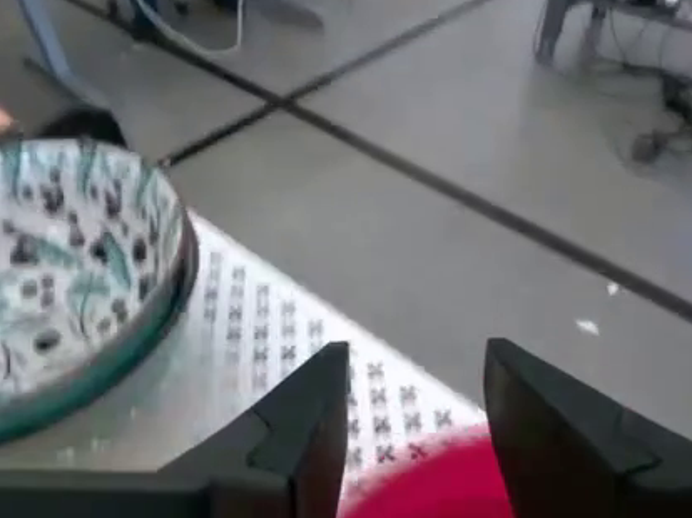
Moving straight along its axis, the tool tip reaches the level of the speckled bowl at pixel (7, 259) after 102 millimetres.
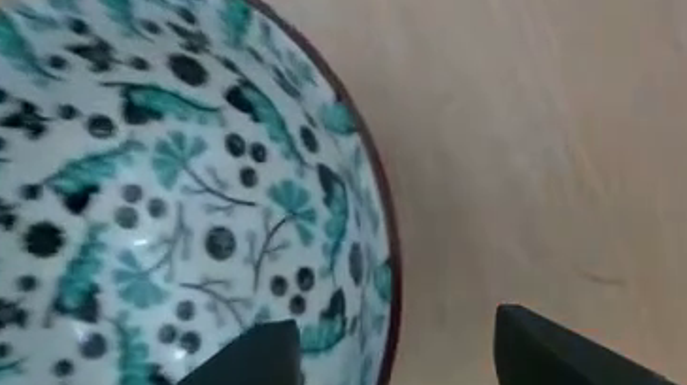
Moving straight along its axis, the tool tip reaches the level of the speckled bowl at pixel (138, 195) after 59 millimetres.
